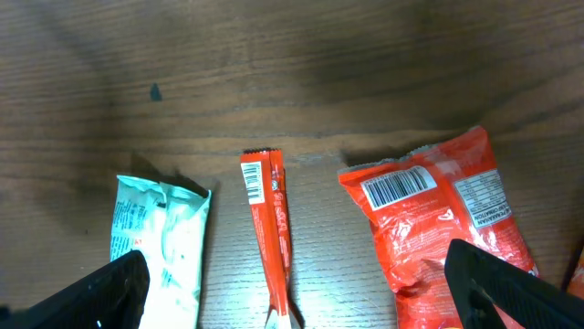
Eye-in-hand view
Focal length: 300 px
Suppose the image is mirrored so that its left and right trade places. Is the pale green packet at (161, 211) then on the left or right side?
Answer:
right
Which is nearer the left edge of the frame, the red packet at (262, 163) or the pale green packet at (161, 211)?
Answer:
the pale green packet
